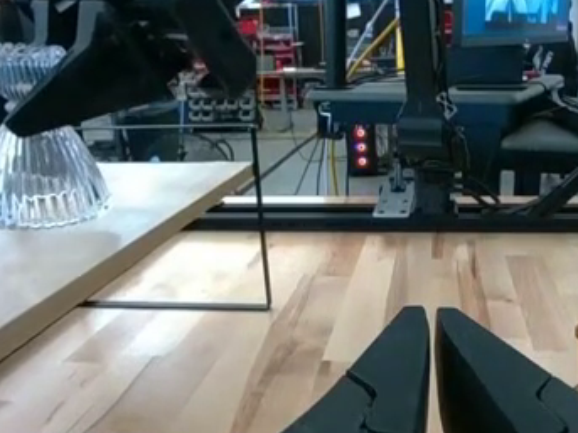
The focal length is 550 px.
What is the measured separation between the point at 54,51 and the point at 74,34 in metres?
0.017

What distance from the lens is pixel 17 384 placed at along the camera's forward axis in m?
0.457

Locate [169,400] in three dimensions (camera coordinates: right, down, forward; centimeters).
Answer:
(-8.5, 13.4, 41.2)

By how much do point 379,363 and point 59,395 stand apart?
0.417 m

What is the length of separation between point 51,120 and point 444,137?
501 mm

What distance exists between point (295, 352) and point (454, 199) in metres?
0.401

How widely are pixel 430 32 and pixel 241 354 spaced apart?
42.8cm

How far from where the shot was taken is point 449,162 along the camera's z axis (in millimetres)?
712

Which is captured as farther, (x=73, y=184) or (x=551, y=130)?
(x=551, y=130)

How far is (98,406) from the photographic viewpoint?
41.6 cm

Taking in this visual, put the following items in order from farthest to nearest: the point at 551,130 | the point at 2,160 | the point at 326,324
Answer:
1. the point at 551,130
2. the point at 326,324
3. the point at 2,160

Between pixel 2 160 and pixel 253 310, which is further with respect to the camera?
pixel 253 310

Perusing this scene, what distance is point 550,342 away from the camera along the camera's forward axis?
0.425m

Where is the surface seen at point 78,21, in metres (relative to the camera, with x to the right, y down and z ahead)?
(-0.105, -0.100, 0.303)

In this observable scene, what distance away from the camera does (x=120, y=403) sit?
1.368 ft

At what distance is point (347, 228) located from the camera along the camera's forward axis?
737 mm

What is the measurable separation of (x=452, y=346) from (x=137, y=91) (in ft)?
0.864

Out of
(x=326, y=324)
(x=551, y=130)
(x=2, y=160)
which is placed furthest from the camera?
(x=551, y=130)

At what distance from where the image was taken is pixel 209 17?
10.74 inches

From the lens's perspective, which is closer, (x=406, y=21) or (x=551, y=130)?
(x=406, y=21)

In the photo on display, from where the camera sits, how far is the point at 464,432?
0.260 ft

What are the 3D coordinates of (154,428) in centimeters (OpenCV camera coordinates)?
(-9.0, 14.5, 38.6)

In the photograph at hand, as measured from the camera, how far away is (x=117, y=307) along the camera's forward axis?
56.7 cm
